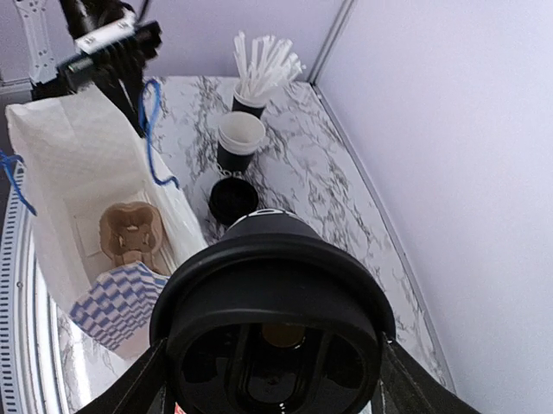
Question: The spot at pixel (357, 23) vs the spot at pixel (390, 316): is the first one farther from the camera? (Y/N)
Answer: Y

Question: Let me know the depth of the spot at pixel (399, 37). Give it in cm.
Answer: 58.0

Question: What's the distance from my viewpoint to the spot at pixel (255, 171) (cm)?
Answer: 65.6

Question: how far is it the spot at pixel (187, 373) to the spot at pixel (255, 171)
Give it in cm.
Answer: 59.7

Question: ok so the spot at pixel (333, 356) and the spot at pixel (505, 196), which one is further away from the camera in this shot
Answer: spot at pixel (505, 196)

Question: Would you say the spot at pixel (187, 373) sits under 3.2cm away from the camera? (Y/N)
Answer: N

